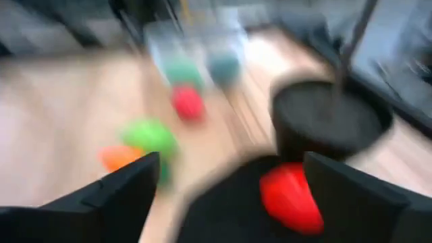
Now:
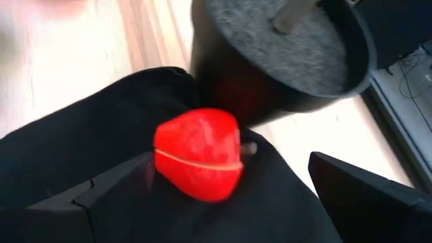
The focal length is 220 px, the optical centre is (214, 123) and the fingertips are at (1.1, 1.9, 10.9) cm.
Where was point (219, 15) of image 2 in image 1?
[286, 118]
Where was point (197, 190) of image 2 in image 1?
[298, 223]
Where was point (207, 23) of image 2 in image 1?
[281, 123]
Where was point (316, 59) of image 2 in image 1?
[354, 124]
